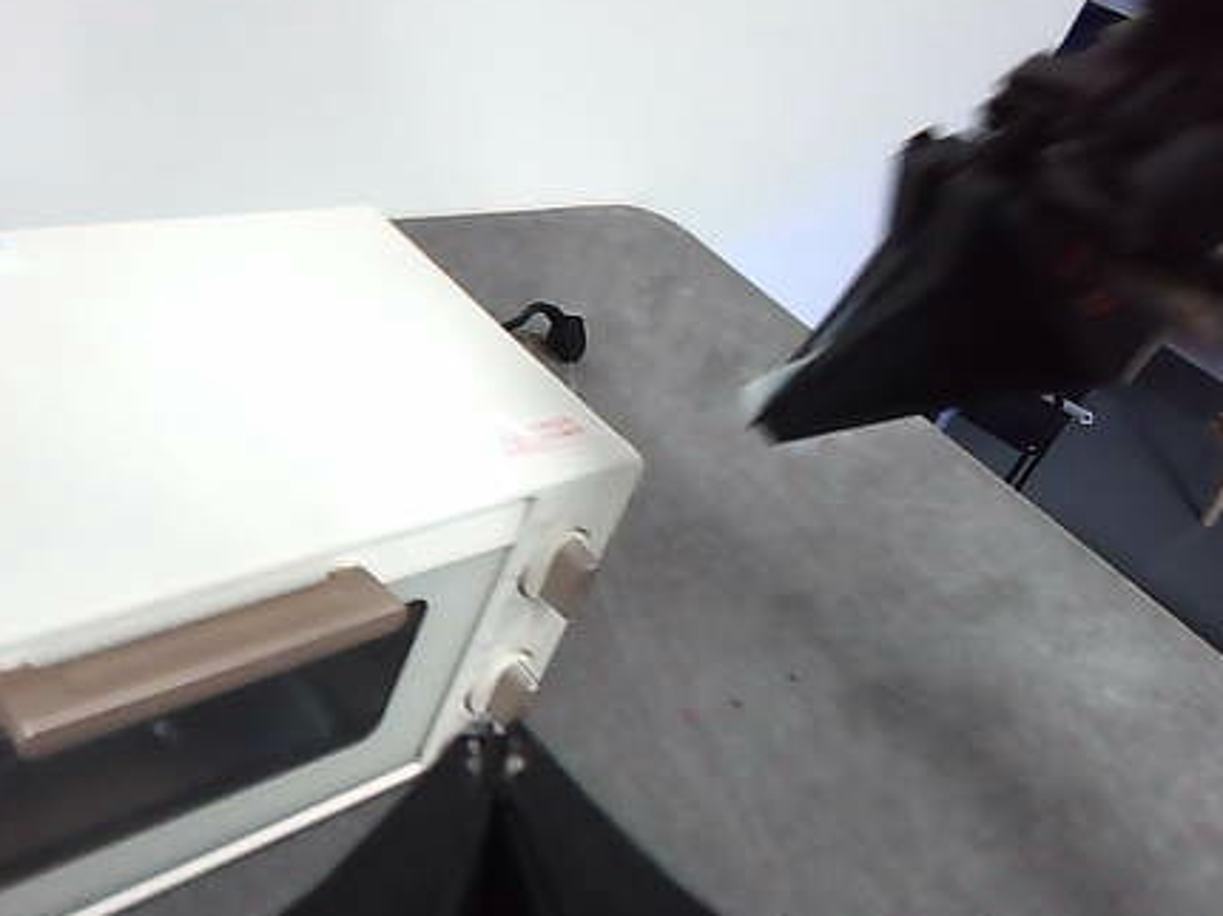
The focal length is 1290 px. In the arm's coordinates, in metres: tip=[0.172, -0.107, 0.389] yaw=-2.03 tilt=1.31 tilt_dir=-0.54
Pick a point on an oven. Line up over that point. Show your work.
Oven: pixel (46, 445)
Going straight down, the gripper lands: below the picture
Error right in the picture ≈ -0.100 m
Error up in the picture ≈ 0.262 m
Picture right, in the arm's axes = (cos(yaw), sin(yaw)) = (cos(-2.03), sin(-2.03)) = (-0.443, -0.896)
Picture up, in the arm's axes = (-sin(yaw), cos(yaw)) = (0.896, -0.443)
Move = error right * picture right + error up * picture up = -0.100 * (-0.443, -0.896) + 0.262 * (0.896, -0.443) = (0.279, -0.026) m
New position = tip + move = (0.172, -0.107) + (0.279, -0.026) = (0.451, -0.133) m
Length of the move = sqrt(0.279^2 + (-0.026)^2) = 0.280 m
Lined up before moving (within 0.02 m)? 0.280 >= 0.02, so no
